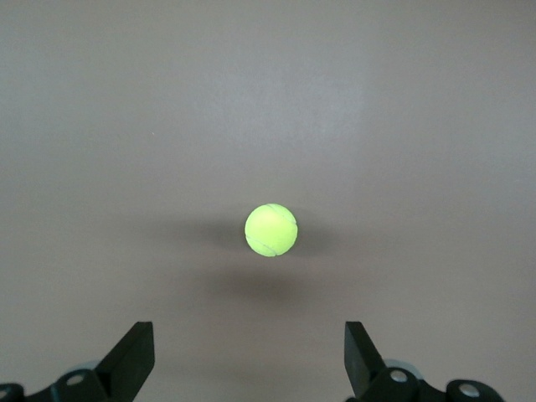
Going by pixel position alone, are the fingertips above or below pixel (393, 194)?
Below.

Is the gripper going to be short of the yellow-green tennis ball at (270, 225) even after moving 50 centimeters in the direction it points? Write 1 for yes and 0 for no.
0

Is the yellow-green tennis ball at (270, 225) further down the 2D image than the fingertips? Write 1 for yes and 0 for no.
0.

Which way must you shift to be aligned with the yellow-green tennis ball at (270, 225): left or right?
Right.

